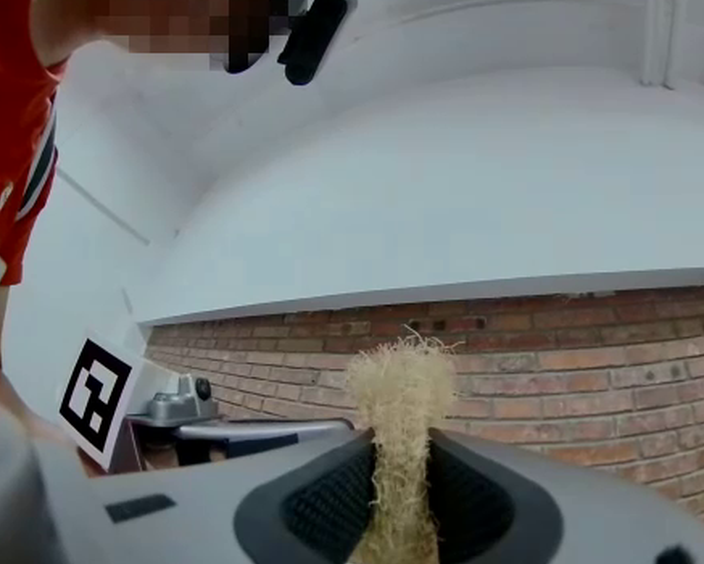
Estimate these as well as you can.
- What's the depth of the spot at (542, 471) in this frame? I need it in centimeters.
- It's roughly 4.2 centimeters from the lens.
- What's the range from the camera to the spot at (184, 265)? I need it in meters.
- Close to 1.658 meters.
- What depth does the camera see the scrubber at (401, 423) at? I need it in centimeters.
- Around 8.1 centimeters.
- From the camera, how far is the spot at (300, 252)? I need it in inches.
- Roughly 37.3 inches from the viewpoint.
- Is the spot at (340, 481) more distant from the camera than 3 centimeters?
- Yes
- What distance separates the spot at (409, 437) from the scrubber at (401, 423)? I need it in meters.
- My estimate is 0.007 meters.
